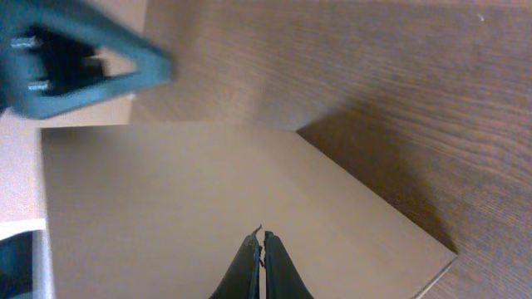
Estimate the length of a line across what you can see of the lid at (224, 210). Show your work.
Actual size: about 23.4 cm
Edges: (47, 210), (396, 210)
Size in pixels = 396 - 47 = 349 px
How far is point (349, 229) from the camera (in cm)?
17.0
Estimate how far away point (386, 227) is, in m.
0.191
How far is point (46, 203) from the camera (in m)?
0.121
